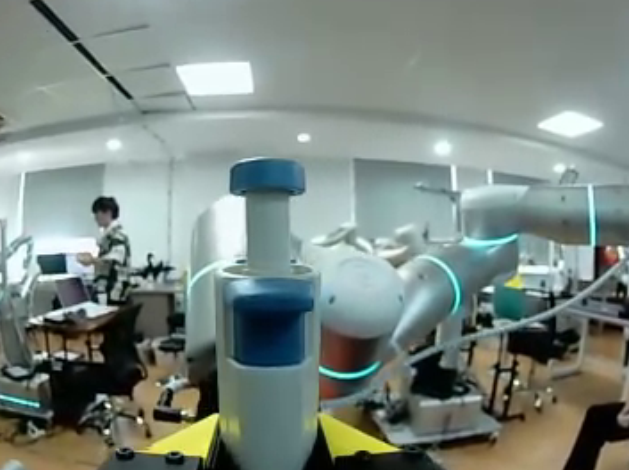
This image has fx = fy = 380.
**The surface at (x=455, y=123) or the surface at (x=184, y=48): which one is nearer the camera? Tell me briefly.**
The surface at (x=184, y=48) is nearer the lens.

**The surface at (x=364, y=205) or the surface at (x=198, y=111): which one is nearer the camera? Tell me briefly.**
The surface at (x=198, y=111) is nearer the lens.

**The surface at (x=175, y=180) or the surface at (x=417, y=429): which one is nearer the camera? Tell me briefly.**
The surface at (x=417, y=429) is nearer the lens.

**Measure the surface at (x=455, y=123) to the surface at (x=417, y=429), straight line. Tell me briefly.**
I'd say 3.3 m.

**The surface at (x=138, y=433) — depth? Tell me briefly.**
About 2.0 m.

